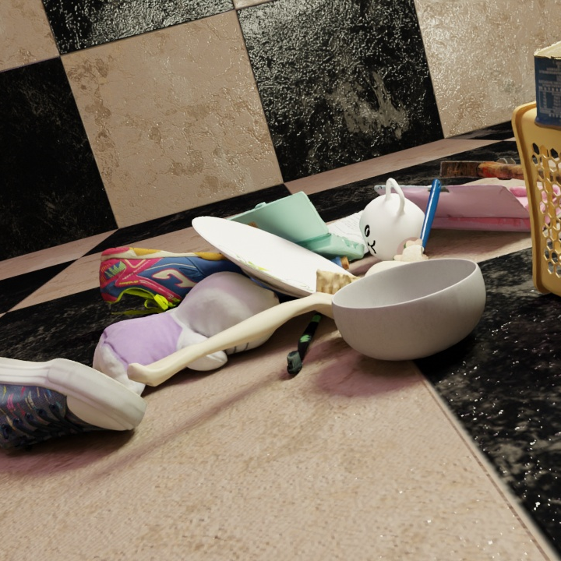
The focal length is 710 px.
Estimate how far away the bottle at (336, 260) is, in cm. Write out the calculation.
Edges: (250, 279), (349, 261)
Physical size across the view ≈ 13.6 cm
Size in the image = √((349 - 250)² + (279 - 261)²) = 101 px
Distance = focal length · physical size / size in the image = 710 · 13.6 / 101 = 95.6 cm
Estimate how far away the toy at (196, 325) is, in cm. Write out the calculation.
Edges: (105, 375), (272, 291)
Physical size across the view ≈ 20.1 cm
Size in the image = √((272 - 105)² + (375 - 291)²) = 187 px
Distance = focal length · physical size / size in the image = 710 · 20.1 / 187 = 76.3 cm
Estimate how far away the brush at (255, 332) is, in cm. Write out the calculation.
Edges: (143, 384), (356, 278)
Physical size across the view ≈ 21.5 cm
Size in the image = √((356 - 143)² + (384 - 278)²) = 238 px
Distance = focal length · physical size / size in the image = 710 · 21.5 / 238 = 64.1 cm
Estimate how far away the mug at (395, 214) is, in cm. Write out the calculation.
Edges: (370, 252), (420, 208)
Physical size across the view ≈ 9.1 cm
Size in the image = √((420 - 370)² + (252 - 208)²) = 67 px
Distance = focal length · physical size / size in the image = 710 · 9.1 / 67 = 96.4 cm
